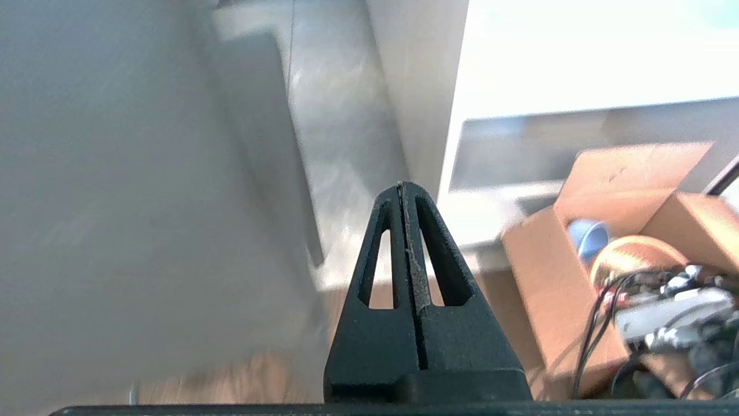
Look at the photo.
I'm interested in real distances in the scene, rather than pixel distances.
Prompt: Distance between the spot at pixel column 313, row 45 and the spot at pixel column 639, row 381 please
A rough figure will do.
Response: 170 cm

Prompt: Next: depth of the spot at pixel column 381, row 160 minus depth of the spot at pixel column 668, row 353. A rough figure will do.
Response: 65 cm

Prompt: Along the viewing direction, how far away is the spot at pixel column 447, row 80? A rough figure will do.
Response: 57 cm

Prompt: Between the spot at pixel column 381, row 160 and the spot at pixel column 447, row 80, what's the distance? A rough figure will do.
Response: 63 cm

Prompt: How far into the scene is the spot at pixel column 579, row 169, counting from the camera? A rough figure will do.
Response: 69 cm

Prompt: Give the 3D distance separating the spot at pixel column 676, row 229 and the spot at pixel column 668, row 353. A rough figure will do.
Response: 32 cm

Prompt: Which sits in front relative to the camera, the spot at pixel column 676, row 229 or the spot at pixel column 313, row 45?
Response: The spot at pixel column 676, row 229

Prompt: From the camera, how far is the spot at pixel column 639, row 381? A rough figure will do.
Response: 51 cm

